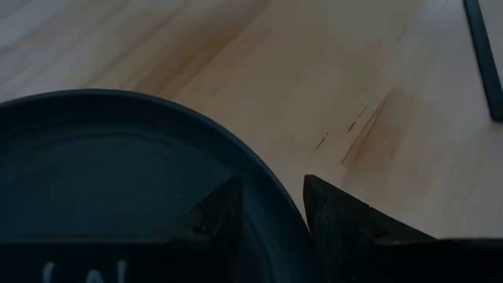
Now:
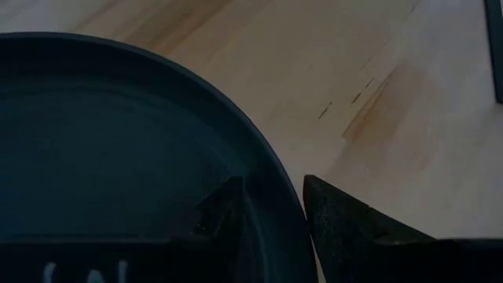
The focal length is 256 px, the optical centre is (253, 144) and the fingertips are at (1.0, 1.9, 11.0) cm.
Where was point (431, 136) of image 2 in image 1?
[431, 157]
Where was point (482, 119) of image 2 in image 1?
[479, 137]
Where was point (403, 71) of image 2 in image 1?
[396, 97]
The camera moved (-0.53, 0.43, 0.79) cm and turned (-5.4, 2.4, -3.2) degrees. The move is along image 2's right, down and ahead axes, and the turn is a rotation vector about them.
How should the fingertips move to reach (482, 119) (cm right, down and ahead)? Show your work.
Match in image 1: (479, 137)
Lens distortion: small
Corrected for the turn = (479, 137) rotated by (5.4, -2.4, 3.2) degrees = (462, 125)
Disparity in x = 462 - 482 = -20 px
Pixels from centre = 462 - 253 = 209 px
Depth = (focal length * move right - pixels from centre * move ahead) / disparity = (256 * (-0.53) - 209 * 0.79) / (-20) = (-135.68 - 165.11) / (-20) = -300.79 / (-20) = 15.0 cm
Right of the camera ≈ 13.6 cm
Down from the camera ≈ -1.5 cm
From the fingertips = (right, down, depth) - fingertips = (13.6, -1.5, 15.0) - (1.0, 1.9, 11.0) = (12.6, -3.4, 4.0) cm
Would the fingertips close on that exact spot? no
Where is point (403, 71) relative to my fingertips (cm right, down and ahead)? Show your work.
Match in image 1: (396, 97)
Lens distortion: small
Corrected for the turn = (396, 97) rotated by (5.4, -2.4, 3.2) degrees = (388, 81)
Disparity in x = 388 - 403 = -15 px
Pixels from centre = 388 - 253 = 135 px
Depth = (focal length * move right - pixels from centre * move ahead) / disparity = (256 * (-0.53) - 135 * 0.79) / (-15) = (-135.68 - 106.65) / (-15) = -242.33 / (-15) = 16.2 cm
Right of the camera = (x - centre x) * depth / focal length = (403 - 253) * 16.2 / 256 = 9.5 cm
Down from the camera = (y - centre y) * depth / focal length = (71 - 144) * 16.2 / 256 = -4.6 cm
From the fingertips = (right, down, depth) - fingertips = (9.5, -4.6, 16.2) - (1.0, 1.9, 11.0) = (8.5, -6.5, 5.2) cm
Would the fingertips close on that exact spot? no
